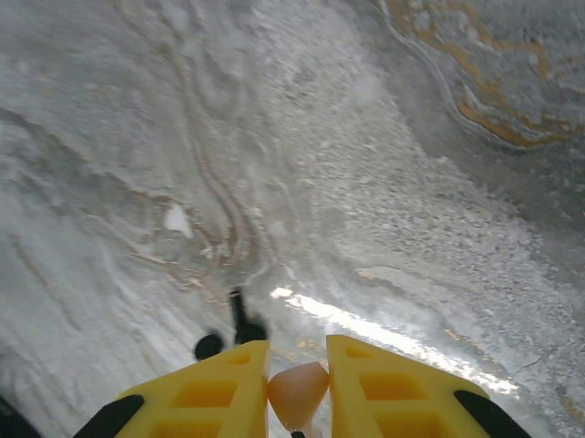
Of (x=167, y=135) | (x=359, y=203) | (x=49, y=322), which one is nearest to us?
(x=359, y=203)

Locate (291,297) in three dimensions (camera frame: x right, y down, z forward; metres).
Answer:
(-0.001, 0.038, 0.175)

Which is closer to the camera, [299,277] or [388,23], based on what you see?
[388,23]

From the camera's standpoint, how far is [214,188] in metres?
0.187

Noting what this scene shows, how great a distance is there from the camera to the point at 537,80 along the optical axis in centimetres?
11.0

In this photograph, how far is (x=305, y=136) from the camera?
15.4 centimetres

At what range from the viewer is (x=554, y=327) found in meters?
0.121

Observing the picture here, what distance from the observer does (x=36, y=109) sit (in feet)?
0.854

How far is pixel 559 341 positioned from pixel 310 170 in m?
0.111

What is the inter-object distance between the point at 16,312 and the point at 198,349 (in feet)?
0.866

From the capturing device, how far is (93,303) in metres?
0.271

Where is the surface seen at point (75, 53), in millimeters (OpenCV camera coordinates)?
(-139, -106, 225)

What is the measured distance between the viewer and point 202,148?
18.6cm

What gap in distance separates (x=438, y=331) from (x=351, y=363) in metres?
0.082

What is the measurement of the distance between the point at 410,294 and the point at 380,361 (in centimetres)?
7.6

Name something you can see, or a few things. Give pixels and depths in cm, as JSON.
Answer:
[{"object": "bud", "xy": [297, 391], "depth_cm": 8.4}]

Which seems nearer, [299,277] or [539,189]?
[539,189]

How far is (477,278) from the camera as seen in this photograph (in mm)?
130
